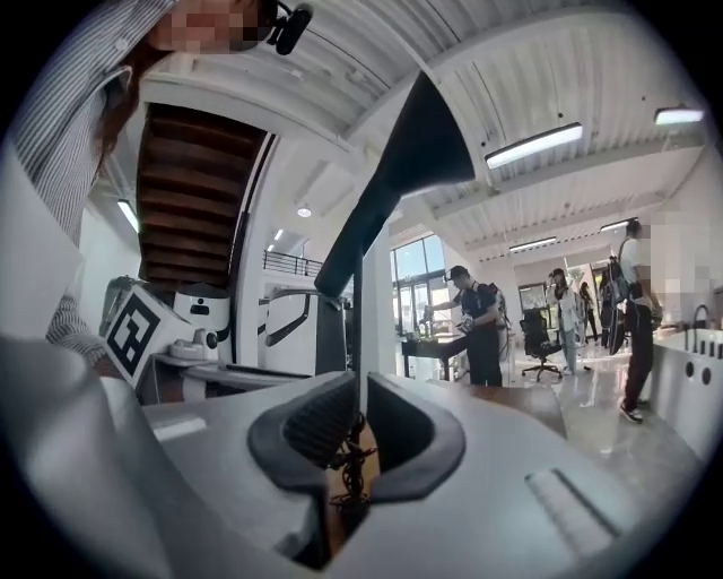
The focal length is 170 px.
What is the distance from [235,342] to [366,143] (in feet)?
8.305

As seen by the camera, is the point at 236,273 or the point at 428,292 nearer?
the point at 236,273

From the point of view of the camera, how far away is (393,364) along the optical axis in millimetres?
1233

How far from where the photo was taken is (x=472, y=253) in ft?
14.351

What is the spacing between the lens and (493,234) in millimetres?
3364

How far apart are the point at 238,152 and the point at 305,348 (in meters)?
2.057

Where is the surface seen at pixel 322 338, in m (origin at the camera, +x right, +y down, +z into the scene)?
(-0.342, 0.429, 1.402)

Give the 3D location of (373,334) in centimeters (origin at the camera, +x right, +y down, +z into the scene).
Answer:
(7.8, 33.1, 120.5)

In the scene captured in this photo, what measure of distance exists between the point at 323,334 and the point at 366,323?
41.5 cm

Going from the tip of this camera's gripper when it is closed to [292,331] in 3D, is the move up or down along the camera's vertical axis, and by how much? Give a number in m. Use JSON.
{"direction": "down", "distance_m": 0.300}

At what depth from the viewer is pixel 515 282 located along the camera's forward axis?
419.6 centimetres

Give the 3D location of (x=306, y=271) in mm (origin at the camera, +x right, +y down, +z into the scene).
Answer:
(-2549, -756, 7535)

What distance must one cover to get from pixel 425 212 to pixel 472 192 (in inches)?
32.45

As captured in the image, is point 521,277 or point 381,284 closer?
point 381,284

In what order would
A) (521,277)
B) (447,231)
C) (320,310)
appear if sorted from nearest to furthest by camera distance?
(320,310), (447,231), (521,277)

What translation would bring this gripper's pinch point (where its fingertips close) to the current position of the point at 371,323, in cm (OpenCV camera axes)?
(7.0, 20.7, 112.2)

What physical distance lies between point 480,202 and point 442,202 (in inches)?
24.16

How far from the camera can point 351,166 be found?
159.6 centimetres

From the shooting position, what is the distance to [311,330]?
1370 millimetres

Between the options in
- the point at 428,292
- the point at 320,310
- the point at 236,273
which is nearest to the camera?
the point at 320,310

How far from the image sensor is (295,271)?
7207 millimetres

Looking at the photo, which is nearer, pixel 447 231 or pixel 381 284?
pixel 381 284

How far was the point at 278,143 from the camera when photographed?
118.9 centimetres

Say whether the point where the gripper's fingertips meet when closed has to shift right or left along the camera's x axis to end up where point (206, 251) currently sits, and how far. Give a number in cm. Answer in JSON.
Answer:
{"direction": "left", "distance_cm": 197.8}

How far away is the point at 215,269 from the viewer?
1922 millimetres

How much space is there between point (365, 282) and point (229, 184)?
5.979ft

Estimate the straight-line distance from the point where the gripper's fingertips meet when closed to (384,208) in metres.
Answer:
0.161
